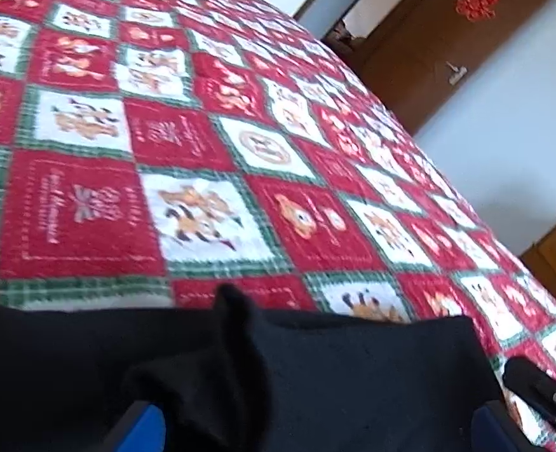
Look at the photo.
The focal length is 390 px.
<question>Calculate the distance from the spot at pixel x=544, y=271 to the spot at pixel x=383, y=227. I need it in inches. A rough figure will do. Say it as you would aloud.</question>
<answer>Fifty-seven inches.</answer>
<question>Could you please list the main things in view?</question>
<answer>Patterned cover, black cloth, brown door, pale wall, gripper tips</answer>
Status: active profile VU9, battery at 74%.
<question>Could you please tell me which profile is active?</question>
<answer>The active profile is VU9.</answer>
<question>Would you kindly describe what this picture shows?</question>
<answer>A dark piece of fabric lies on a red, white and green patchwork-style cover, with a door and a pale wall in the background.</answer>
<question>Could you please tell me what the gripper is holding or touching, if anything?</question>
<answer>Unclear; its blue tips are by black fabric</answer>
<question>Is the spot at pixel x=249, y=105 less than 38 inches from the camera?</question>
<answer>Yes.</answer>
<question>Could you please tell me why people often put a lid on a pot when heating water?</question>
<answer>A lid keeps the heat in, so the water boils sooner.</answer>
